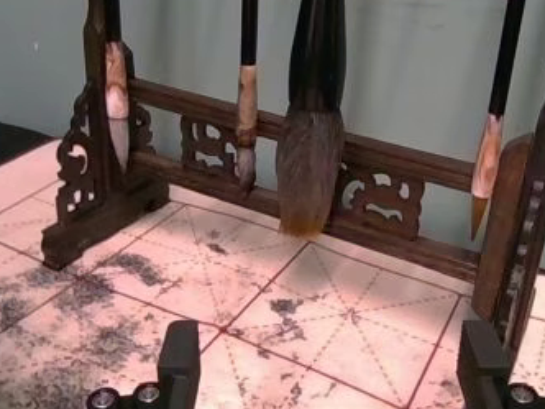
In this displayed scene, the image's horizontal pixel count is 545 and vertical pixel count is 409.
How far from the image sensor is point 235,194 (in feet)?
1.172

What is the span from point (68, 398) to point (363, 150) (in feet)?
0.575

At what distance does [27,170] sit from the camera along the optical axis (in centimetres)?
49.4

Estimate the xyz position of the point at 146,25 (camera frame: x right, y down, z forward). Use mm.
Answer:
(-92, -132, 471)

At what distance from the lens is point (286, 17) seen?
0.418 meters

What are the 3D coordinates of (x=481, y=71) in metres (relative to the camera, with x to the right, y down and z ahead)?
(0.124, -0.078, 0.371)

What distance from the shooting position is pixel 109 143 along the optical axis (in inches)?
15.24

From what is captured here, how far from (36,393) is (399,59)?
26.8 cm

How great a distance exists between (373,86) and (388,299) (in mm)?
134

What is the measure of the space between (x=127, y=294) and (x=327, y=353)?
11.7cm

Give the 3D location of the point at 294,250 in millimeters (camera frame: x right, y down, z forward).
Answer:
(14, 28, 408)

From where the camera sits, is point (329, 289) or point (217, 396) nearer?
point (217, 396)

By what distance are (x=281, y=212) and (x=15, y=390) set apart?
0.476 ft

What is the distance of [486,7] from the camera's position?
0.353m

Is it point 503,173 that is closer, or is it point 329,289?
point 503,173

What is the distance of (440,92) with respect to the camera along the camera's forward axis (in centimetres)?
38.8

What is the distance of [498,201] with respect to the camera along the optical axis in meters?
0.275

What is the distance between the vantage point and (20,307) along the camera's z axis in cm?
35.7

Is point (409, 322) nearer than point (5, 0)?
Yes

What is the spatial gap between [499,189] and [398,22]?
0.497 ft

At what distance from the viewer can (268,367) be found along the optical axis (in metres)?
0.321

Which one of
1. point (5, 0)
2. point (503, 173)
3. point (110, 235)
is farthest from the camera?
point (5, 0)

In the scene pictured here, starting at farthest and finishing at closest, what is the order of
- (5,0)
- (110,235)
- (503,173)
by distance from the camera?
(5,0) → (110,235) → (503,173)
